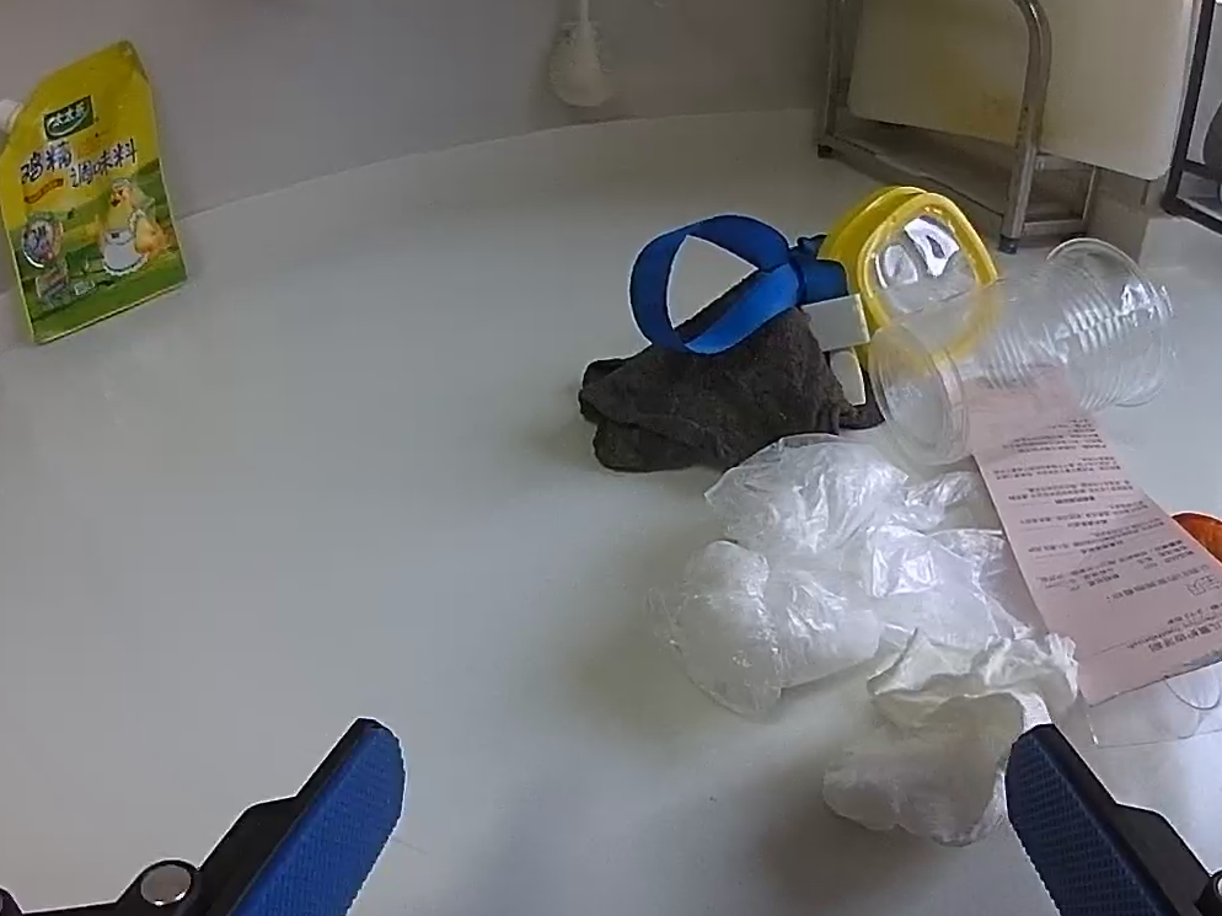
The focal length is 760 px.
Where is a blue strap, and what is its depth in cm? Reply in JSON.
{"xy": [791, 279], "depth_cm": 24.3}
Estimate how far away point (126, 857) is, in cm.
13.3
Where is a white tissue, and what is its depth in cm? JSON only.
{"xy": [954, 706], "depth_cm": 13.4}
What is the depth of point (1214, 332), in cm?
36.4
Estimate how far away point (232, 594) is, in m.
0.20
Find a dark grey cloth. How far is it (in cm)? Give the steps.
Location: (660, 407)
Edge pixels: (597, 430), (830, 371)
Apparent span = √((830 − 597)² + (430 − 371)²) = 240 px
True span ≈ 7.8 cm
Depth = focal length × true span / apparent span = 760 × 7.8 / 240 = 24.7 cm
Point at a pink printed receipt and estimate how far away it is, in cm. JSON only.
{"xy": [1119, 578], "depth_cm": 18.3}
